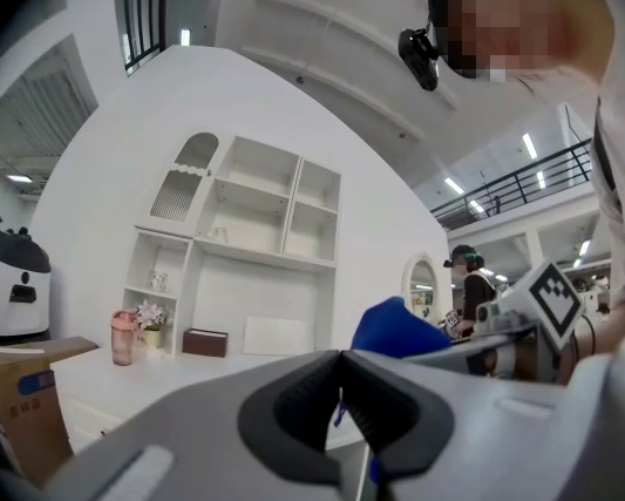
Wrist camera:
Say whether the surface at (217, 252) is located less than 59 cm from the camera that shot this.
Nope
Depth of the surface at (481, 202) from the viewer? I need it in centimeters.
299.4
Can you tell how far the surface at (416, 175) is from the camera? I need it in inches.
182.7
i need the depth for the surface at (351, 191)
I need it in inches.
54.7
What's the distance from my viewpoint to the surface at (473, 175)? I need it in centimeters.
372.2
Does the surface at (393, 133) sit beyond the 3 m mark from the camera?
Yep
